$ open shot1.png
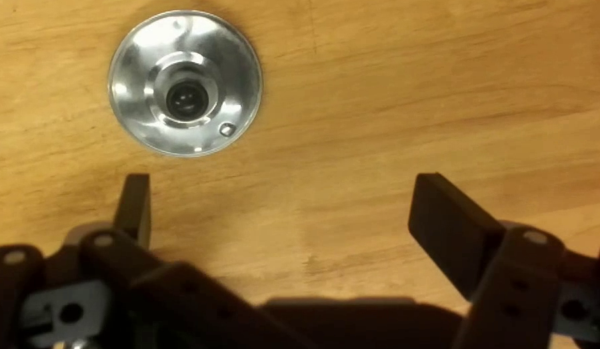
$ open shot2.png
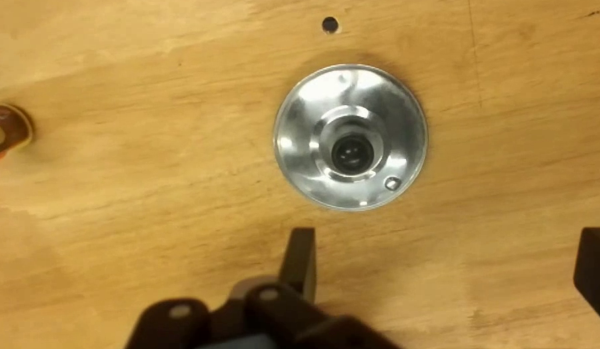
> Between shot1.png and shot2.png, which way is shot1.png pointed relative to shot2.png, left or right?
right
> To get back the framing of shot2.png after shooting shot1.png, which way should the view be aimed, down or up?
up
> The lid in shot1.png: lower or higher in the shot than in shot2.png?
higher
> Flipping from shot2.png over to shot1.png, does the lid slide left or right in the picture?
left
